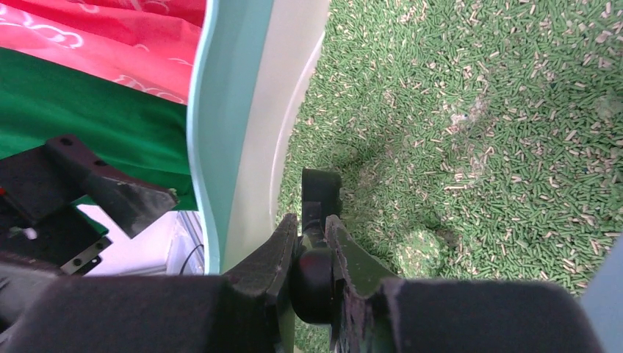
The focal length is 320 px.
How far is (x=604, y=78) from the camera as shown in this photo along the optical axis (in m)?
0.179

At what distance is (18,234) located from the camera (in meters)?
0.219

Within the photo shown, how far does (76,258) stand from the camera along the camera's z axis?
238 millimetres

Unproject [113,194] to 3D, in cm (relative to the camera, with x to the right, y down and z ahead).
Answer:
(-15.6, 1.1, 24.4)

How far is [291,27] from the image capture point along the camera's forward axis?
30.2 centimetres

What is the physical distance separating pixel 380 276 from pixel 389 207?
21.2 centimetres

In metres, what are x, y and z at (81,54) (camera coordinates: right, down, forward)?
(-0.184, -0.100, 0.249)

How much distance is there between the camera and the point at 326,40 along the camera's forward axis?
320 millimetres

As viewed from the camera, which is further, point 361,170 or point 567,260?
point 361,170

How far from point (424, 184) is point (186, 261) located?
0.635 m

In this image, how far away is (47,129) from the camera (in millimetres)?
358

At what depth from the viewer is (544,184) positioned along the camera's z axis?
0.643 ft

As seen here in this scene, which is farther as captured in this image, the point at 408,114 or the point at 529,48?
the point at 408,114

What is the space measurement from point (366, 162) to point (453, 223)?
9.8 cm

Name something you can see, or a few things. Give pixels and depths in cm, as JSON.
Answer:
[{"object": "scoop", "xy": [320, 193], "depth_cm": 20.2}]

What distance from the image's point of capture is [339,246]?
105mm

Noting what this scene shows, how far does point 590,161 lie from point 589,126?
0.020 metres

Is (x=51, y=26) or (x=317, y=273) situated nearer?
(x=317, y=273)
